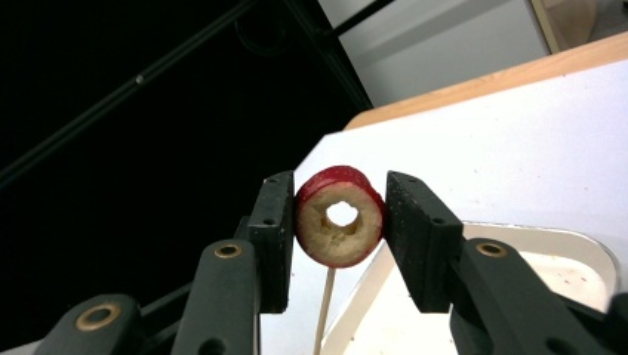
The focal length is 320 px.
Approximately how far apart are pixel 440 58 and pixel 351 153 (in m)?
1.250

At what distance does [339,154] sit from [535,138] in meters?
0.293

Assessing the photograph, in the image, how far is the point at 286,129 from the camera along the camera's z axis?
4.655ft

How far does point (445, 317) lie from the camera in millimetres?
207

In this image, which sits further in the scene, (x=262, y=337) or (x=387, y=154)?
(x=387, y=154)

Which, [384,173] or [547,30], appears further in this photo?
[547,30]

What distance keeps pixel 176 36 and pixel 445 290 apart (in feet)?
4.339

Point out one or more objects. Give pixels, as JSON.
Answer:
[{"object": "cored fruit ring", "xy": [339, 216]}]

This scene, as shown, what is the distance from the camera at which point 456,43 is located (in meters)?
1.423

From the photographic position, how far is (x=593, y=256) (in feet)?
0.566

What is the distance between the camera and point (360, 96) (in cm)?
150.1

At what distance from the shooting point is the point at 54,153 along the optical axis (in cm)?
95.9

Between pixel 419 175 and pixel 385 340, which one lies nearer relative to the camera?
pixel 385 340

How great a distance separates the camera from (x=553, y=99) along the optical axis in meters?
0.304

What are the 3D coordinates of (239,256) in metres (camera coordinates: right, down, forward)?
(-0.015, 0.016, 0.067)

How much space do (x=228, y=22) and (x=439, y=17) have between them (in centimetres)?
89.4

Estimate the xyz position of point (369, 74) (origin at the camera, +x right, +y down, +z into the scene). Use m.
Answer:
(0.314, -0.573, 1.796)

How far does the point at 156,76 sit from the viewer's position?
43.86 inches
